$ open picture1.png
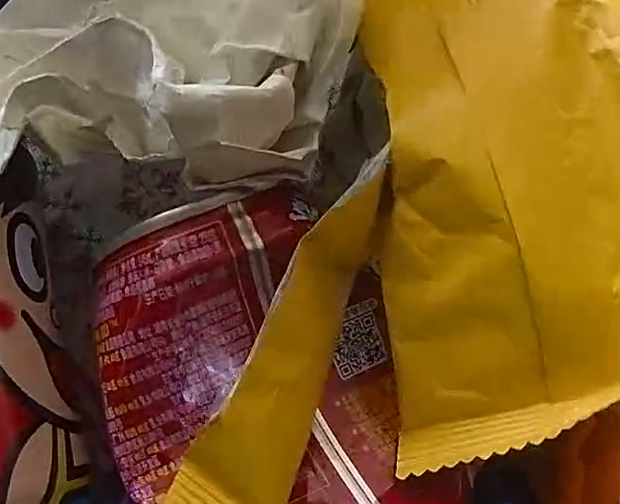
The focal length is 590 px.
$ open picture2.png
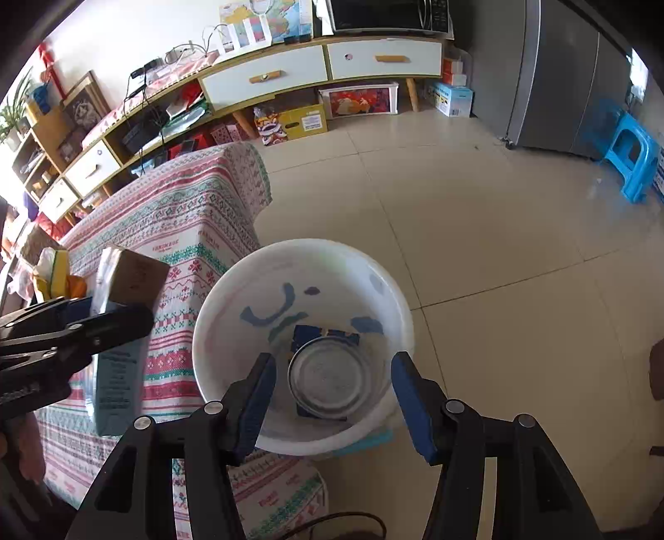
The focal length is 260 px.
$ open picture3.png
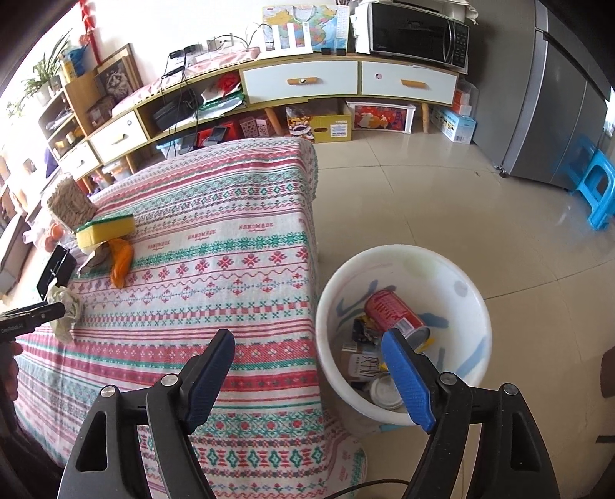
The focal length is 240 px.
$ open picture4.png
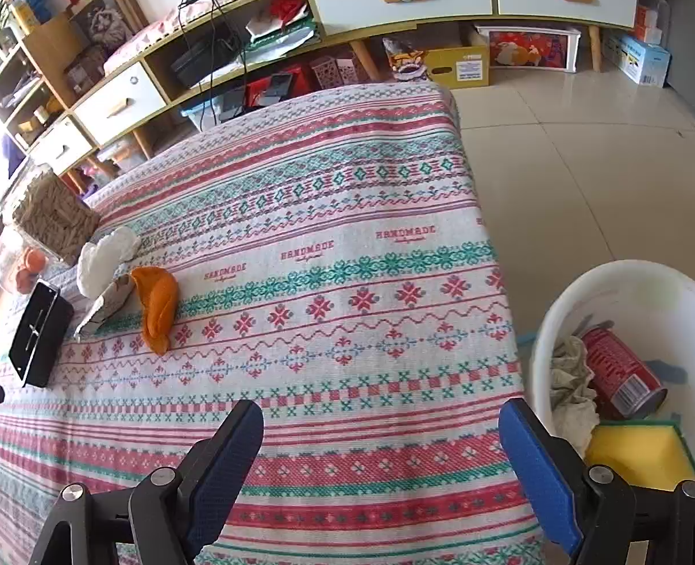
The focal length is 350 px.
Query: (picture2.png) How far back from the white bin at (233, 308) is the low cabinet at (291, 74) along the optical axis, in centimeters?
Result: Estimated 52.7 cm.
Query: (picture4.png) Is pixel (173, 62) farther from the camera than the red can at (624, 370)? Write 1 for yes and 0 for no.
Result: 1
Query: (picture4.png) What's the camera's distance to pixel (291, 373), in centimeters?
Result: It's 20.6 cm away.
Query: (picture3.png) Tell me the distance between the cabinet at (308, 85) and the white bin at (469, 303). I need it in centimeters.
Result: The distance is about 99.4 cm.
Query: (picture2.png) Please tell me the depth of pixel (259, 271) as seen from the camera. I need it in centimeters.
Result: Around 25.4 cm.
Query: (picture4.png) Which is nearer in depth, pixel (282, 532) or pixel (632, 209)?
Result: It's pixel (282, 532).
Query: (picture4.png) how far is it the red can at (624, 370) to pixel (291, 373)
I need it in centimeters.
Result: Looks like 24.0 cm.
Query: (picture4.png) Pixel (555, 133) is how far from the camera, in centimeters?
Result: It's roughly 69.4 cm from the lens.
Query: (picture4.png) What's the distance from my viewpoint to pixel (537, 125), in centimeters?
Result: It's roughly 72.2 cm from the lens.
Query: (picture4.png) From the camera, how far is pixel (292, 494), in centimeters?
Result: It's 16.6 cm away.
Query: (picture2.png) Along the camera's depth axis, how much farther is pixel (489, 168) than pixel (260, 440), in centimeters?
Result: Estimated 58.9 cm.
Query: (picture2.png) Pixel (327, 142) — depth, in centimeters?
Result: Its depth is about 90.6 cm.
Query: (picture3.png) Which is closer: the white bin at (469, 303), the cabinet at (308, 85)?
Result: The white bin.
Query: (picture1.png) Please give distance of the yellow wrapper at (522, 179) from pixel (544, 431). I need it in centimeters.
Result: ~3.7 cm
